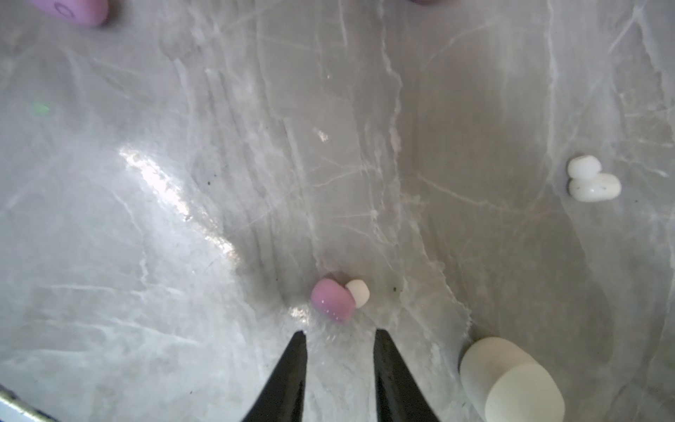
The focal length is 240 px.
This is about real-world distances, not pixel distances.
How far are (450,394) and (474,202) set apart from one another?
0.362 feet

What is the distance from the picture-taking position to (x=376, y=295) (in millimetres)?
123

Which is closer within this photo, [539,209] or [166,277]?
[166,277]

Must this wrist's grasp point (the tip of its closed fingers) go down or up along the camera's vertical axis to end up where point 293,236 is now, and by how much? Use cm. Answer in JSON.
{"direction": "up", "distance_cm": 3.9}

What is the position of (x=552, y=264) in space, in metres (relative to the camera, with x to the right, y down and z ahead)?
(0.128, 0.030, 0.140)

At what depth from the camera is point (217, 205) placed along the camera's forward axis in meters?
0.102

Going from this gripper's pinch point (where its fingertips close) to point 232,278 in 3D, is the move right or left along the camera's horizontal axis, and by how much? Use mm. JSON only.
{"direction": "left", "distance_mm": 46}

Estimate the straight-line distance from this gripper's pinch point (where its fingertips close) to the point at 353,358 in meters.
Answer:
0.042

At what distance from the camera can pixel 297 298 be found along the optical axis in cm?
11.5

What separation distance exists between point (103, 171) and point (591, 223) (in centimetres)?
24.7

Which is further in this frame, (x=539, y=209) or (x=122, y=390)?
(x=539, y=209)

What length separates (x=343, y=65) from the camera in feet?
0.331

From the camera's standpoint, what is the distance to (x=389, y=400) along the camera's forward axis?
62mm

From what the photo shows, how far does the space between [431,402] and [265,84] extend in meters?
0.183

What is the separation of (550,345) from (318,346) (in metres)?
0.150

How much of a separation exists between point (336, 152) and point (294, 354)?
7.6 centimetres

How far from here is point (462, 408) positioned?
14.8 centimetres

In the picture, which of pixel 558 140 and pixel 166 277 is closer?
pixel 166 277

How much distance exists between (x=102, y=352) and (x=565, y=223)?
243 millimetres

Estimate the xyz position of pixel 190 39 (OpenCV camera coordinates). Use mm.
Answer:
(-55, -60, 90)

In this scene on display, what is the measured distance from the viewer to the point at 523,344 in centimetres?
14.7

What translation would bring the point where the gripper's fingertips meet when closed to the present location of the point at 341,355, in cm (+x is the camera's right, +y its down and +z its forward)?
(0.4, 2.2, 3.1)

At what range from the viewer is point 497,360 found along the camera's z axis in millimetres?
123

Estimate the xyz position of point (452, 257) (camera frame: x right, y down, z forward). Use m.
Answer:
(0.062, 0.024, 0.127)

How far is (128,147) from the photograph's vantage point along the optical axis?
92 mm
